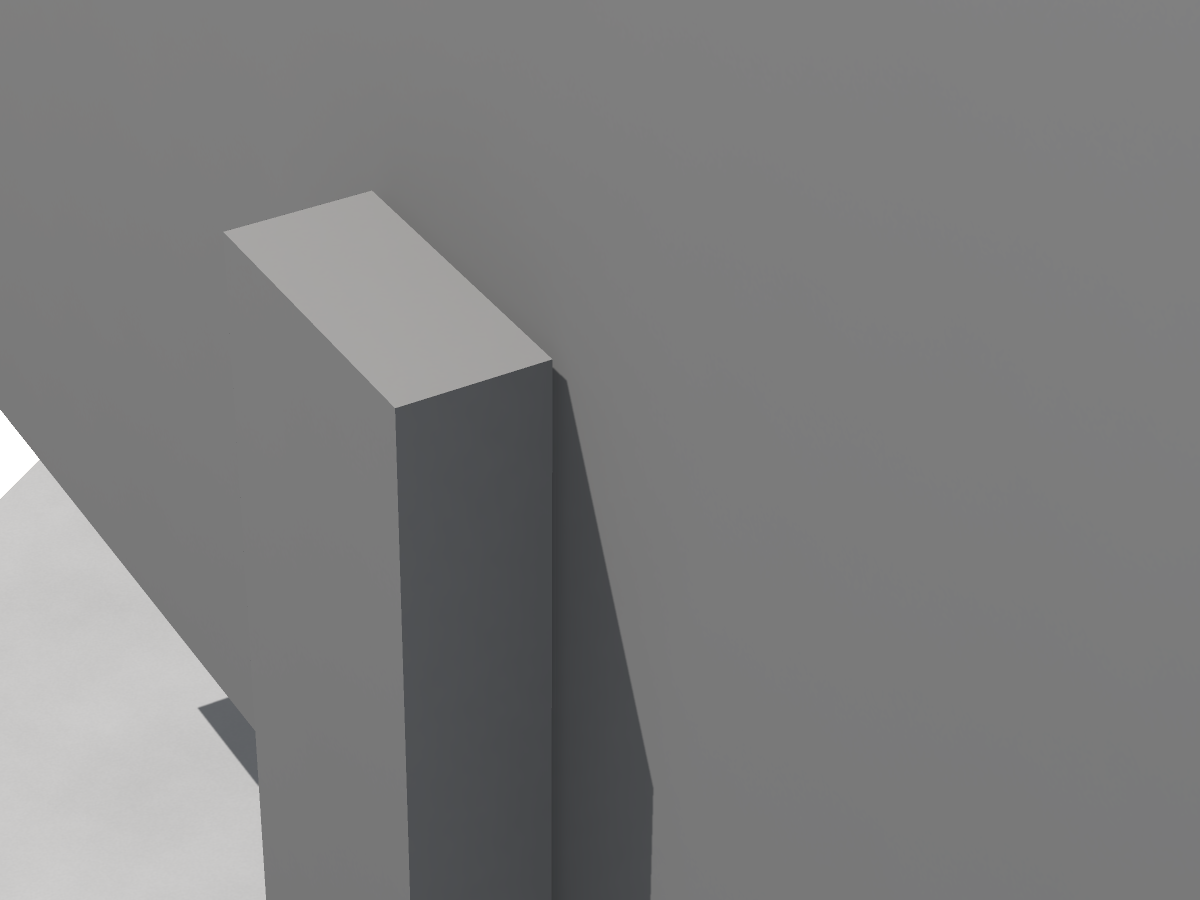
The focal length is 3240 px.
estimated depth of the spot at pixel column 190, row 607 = 0.64 meters.
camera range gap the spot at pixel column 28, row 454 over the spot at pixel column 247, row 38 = 1.80 meters.
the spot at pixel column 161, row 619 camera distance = 0.87 meters.
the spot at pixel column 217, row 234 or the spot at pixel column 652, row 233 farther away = The spot at pixel column 217, row 234.
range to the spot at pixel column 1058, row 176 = 0.34 meters.
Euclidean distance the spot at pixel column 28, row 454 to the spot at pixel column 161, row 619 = 1.49 meters.
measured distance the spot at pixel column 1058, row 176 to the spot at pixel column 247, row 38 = 0.22 meters.
